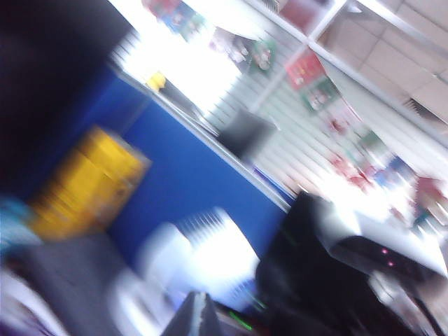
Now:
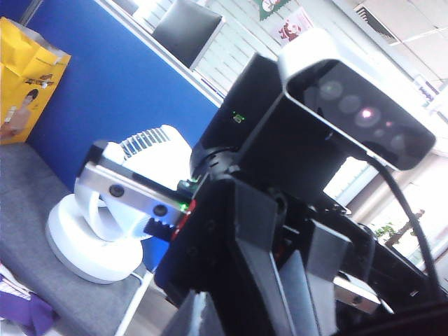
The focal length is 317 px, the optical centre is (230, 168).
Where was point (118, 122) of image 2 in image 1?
[185, 214]
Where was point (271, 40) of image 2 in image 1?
[320, 133]
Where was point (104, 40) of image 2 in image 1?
[179, 148]
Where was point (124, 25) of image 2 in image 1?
[195, 135]
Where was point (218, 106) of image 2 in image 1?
[274, 200]
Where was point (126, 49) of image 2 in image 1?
[196, 154]
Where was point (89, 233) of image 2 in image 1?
[152, 322]
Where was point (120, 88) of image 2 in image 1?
[189, 186]
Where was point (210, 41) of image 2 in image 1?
[266, 144]
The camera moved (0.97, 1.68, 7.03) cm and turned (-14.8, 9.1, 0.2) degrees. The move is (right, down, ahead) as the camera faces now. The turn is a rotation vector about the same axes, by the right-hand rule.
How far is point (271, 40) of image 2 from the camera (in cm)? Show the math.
Same point in image 1: (320, 133)
Lens distortion: small
With the camera's turn undone = (320, 133) rotated by (14.8, -9.1, -0.2) degrees = (271, 48)
Parallax in y = 48 - 40 = 8 px, too small to triangulate
Depth ≈ 188.5 cm
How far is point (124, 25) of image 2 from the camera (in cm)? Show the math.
Same point in image 1: (195, 135)
Lens distortion: small
With the camera's turn undone = (195, 135) rotated by (14.8, -9.1, -0.2) degrees = (138, 45)
Parallax in y = 45 - 25 = 20 px
Pixels from centre = 45 - 168 = -123 px
Depth = (focal length × move down - pixels from centre × move ahead) / parallax = (317 × 1.68 - (-123) × 7.03) / 20 = (532.56 - (-864.69)) / 20 = 1397.25 / 20 = 69.9 cm
